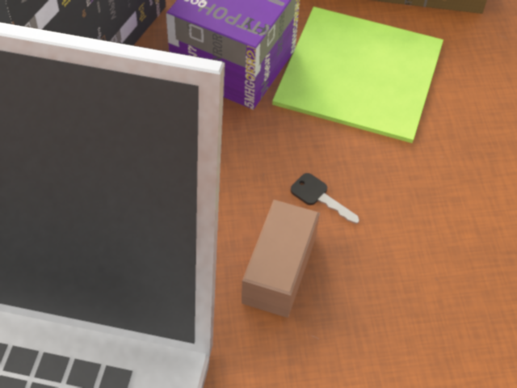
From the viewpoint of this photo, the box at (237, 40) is twenty-three inches away.
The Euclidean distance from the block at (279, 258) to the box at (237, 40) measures six inches.
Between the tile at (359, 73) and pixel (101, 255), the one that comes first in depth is pixel (101, 255).
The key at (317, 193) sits twenty-three inches from the camera.
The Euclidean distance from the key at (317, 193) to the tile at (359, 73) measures five inches.
